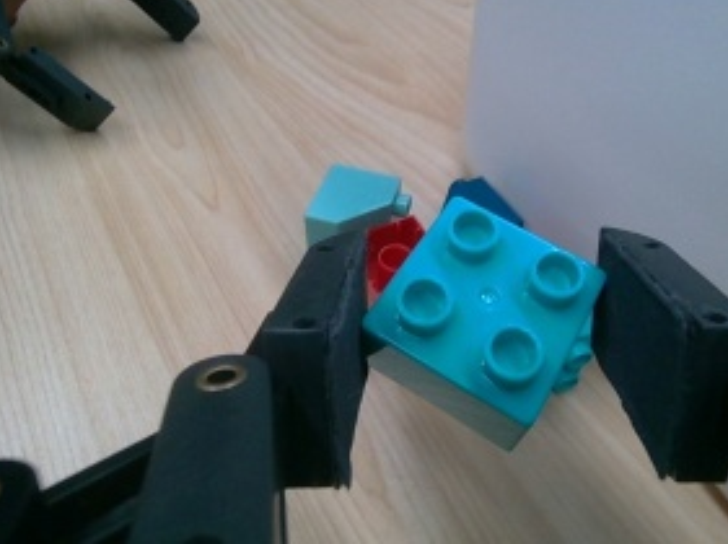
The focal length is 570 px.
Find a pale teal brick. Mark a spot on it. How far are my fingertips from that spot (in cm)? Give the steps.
Where the fingertips would meet: pixel (478, 266), depth: about 11.2 cm
Pale teal brick: pixel (351, 203), depth: about 21.1 cm
Ahead = object depth - fingertip depth = 21.1 - 11.2 = 9.9 cm
Right of the fingertips: about -4.0 cm
Down from the fingertips: about -1.8 cm
Total distance = sqrt(ahead^2 + right^2 + down^2) = sqrt(9.9^2 + (-4.0)^2 + (-1.8)^2) = 10.8 cm
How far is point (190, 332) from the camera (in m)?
0.202
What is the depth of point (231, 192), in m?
0.253
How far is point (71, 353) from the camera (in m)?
0.192
